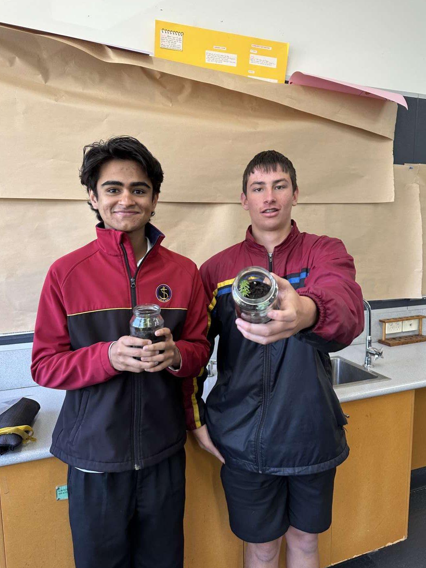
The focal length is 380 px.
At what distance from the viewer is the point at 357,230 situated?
6.07ft

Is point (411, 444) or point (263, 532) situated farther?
point (411, 444)

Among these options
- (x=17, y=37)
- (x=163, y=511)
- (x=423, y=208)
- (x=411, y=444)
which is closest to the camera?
(x=163, y=511)

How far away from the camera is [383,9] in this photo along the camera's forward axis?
1795 mm

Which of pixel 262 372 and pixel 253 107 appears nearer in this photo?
pixel 262 372

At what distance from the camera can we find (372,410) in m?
1.41

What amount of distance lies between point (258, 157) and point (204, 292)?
419 mm

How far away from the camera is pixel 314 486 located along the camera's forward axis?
41.3 inches

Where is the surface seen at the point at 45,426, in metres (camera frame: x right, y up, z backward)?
(-0.50, -0.43, -1.15)

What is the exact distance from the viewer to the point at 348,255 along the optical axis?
1.00m

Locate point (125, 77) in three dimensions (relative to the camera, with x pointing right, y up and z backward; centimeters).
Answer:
(-32, 76, -140)

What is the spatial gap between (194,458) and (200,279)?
0.56 metres

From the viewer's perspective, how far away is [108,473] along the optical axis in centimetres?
89

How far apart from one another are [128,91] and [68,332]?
968mm

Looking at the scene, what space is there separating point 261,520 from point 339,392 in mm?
501

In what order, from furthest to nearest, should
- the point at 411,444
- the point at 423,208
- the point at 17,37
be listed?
1. the point at 423,208
2. the point at 411,444
3. the point at 17,37

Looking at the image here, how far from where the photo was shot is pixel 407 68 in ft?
6.20

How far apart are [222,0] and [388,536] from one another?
2.22 m

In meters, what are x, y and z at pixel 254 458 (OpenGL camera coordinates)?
(0.11, -0.45, -0.99)

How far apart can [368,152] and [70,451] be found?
66.6 inches

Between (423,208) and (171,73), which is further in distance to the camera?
(423,208)

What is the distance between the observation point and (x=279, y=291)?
2.15 ft

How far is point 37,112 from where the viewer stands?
1.31 metres
